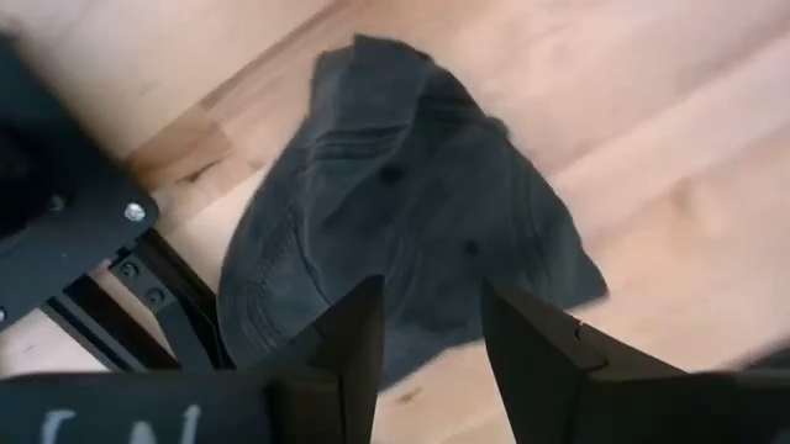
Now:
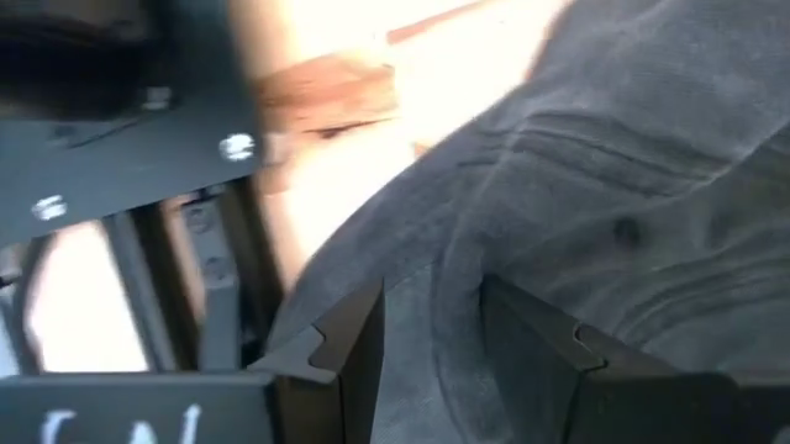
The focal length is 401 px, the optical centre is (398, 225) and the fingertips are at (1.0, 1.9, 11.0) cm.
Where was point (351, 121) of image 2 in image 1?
[204, 164]
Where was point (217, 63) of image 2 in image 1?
[92, 161]
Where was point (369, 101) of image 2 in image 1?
[212, 147]
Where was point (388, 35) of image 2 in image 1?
[201, 105]
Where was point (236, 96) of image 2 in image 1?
[115, 178]
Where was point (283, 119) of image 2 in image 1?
[156, 179]
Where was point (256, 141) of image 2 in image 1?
[143, 202]
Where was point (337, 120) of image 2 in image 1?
[195, 166]
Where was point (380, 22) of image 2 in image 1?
[190, 96]
